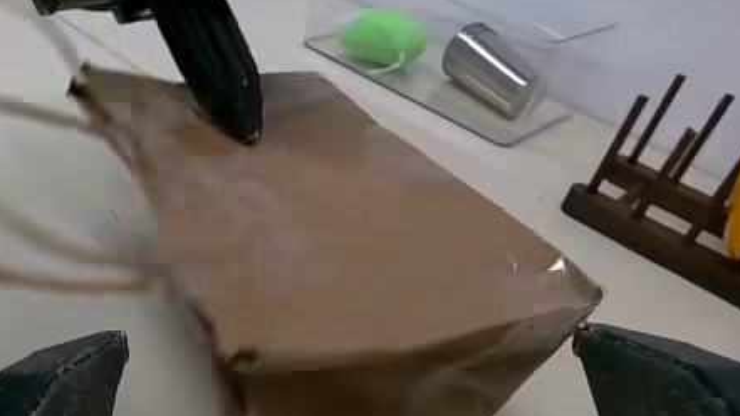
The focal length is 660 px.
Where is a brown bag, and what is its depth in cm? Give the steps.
Location: (356, 223)
Edge pixels: (107, 124), (495, 409)
Span in pixels = √((495 − 107)² + (409 − 124)²) = 481 px
True span ≈ 19.6 cm
Distance = focal length × true span ÷ span in pixels = 660 × 19.6 ÷ 481 = 26.9 cm
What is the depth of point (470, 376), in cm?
21.4
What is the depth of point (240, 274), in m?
0.221
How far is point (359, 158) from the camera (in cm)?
28.2
